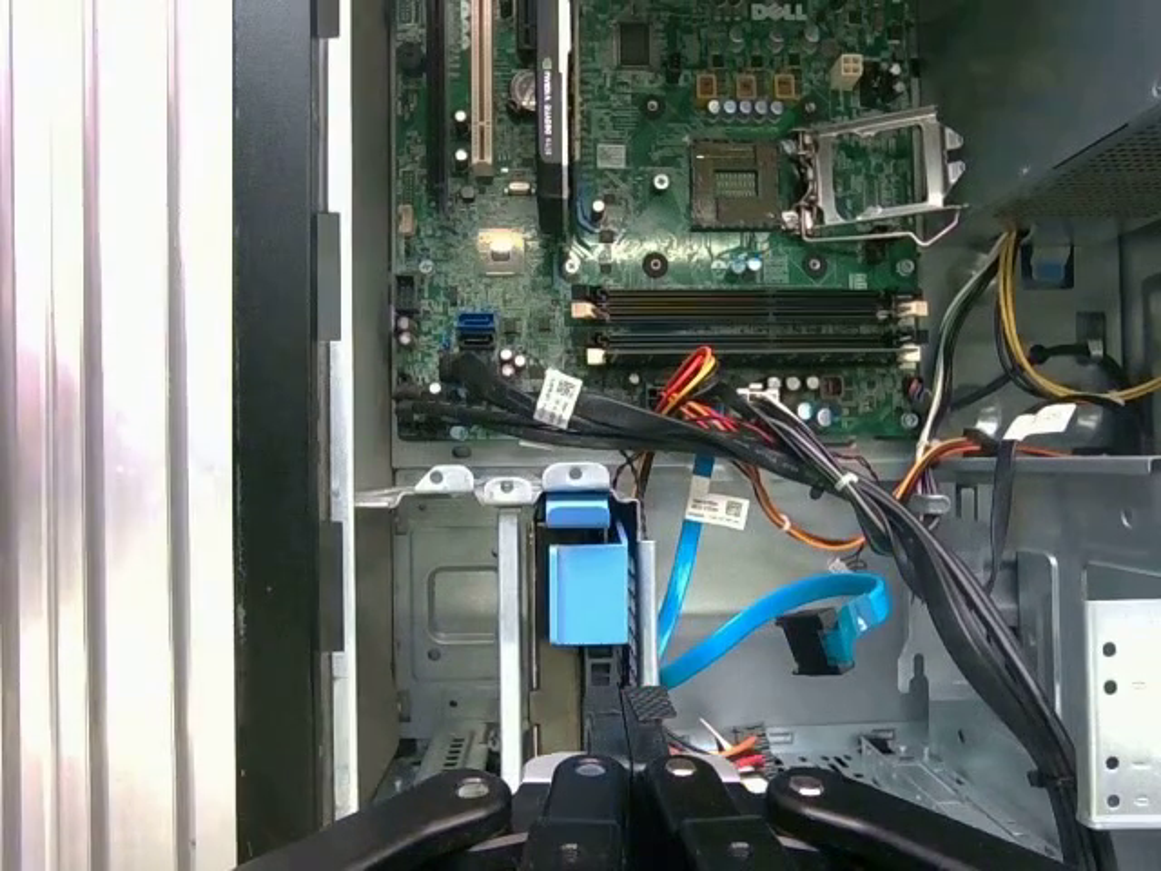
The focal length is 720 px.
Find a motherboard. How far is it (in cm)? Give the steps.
Position in the image: (639, 182)
Edges: (396, 220), (909, 220)
Span in pixels = 909 − 396 = 513 px
Physical span ≈ 23.2 cm
Distance = focal length × physical span ÷ span in pixels = 720 × 23.2 ÷ 513 = 32.6 cm
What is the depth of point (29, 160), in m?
0.339
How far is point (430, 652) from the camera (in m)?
0.338
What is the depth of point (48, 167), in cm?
33.9
